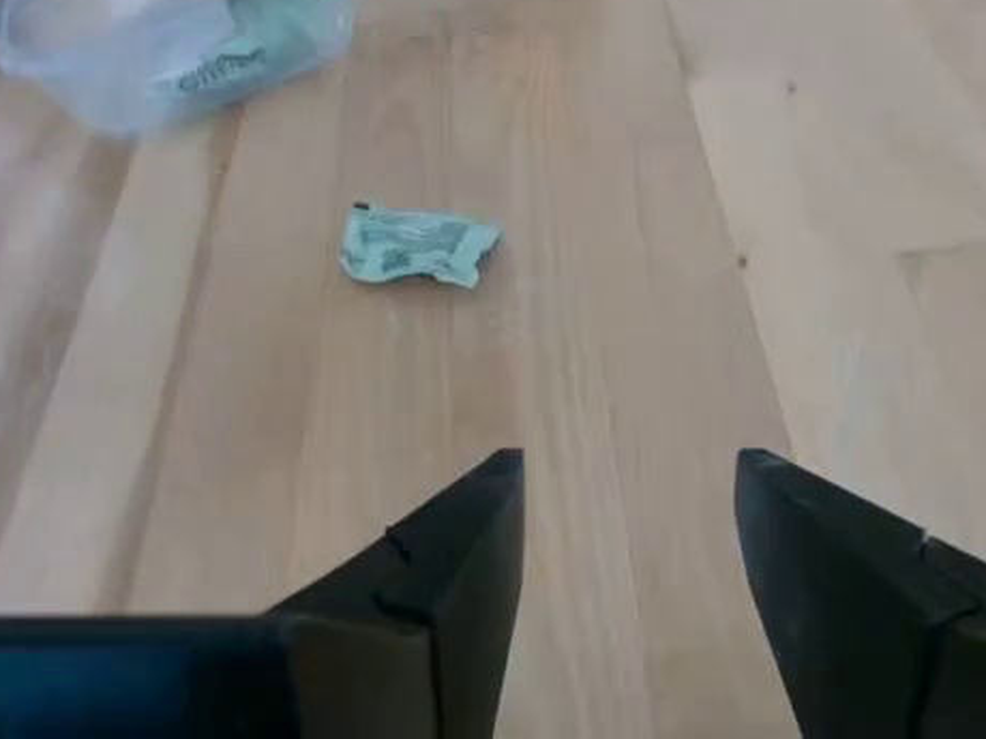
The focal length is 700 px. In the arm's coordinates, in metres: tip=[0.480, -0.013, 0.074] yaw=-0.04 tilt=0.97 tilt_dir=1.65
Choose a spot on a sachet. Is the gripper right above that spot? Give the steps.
Sachet: at (416, 247)
Spot straight below the gripper: (654, 603)
Error right in the image ~ -0.072 m
Error up in the image ~ 0.118 m
Image right, in the arm's axes = (cos(yaw), sin(yaw)) = (cos(-0.04), sin(-0.04)) = (0.999, -0.040)
Image up, in the arm's axes = (-sin(yaw), cos(yaw)) = (0.040, 0.999)
Move = error right * image right + error up * image up = -0.072 * (0.999, -0.040) + 0.118 * (0.040, 0.999) = (-0.067, 0.121) m
Target = tip + move = (0.480, -0.013) + (-0.067, 0.121) = (0.413, 0.108) m
Distance to move = sqrt((-0.067)**2 + 0.121**2) = 0.138 m
Lined up (within 0.02 m)? 0.138 >= 0.02, so no
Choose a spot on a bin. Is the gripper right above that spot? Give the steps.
Bin: at (161, 46)
Spot straight below the gripper: (654, 603)
Error right in the image ~ -0.200 m
Error up in the image ~ 0.239 m
Image right, in the arm's axes = (cos(yaw), sin(yaw)) = (cos(-0.04), sin(-0.04)) = (0.999, -0.040)
Image up, in the arm's axes = (-sin(yaw), cos(yaw)) = (0.040, 0.999)
Move = error right * image right + error up * image up = -0.200 * (0.999, -0.040) + 0.239 * (0.040, 0.999) = (-0.190, 0.247) m
Target = tip + move = (0.480, -0.013) + (-0.190, 0.247) = (0.290, 0.234) m
Distance to move = sqrt((-0.190)**2 + 0.247**2) = 0.312 m
Lined up (within 0.02 m)? 0.312 >= 0.02, so no
